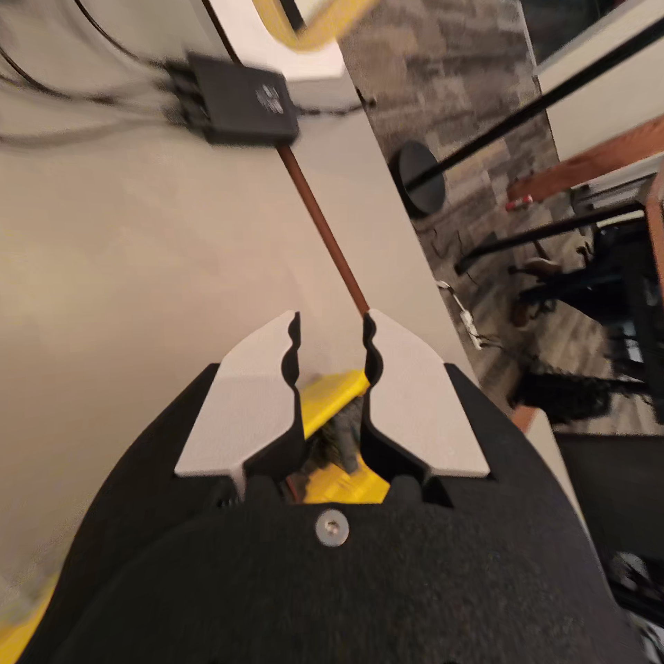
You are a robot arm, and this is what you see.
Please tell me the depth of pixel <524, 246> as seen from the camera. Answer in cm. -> 221.0
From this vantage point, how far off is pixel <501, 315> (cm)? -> 196.2
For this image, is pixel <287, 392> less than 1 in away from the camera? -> No
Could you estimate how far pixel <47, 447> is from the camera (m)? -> 0.205
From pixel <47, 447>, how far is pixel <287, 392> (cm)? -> 24.1
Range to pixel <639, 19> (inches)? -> 84.6
